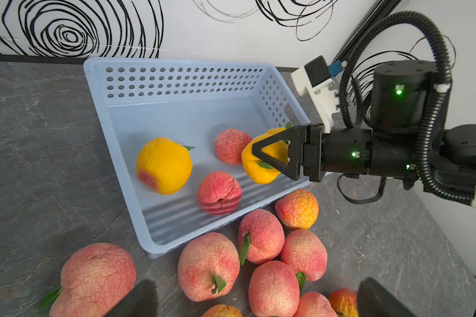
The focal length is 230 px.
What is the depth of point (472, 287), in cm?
57.5
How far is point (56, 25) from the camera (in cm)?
36.8
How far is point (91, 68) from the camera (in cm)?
29.4
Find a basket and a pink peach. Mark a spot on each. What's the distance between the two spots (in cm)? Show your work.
Basket: pixel (180, 101), depth ~ 43.8 cm
Pink peach: pixel (220, 192), depth ~ 32.2 cm
Difference across the image ~ 17.1 cm
Depth difference = 43.8 - 32.2 = 11.6 cm
Straight-line distance = sqrt(difference across the image**2 + depth difference**2) = sqrt(17.1**2 + 11.6**2) = 20.7 cm
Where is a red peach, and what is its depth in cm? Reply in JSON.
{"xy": [97, 277], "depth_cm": 21.5}
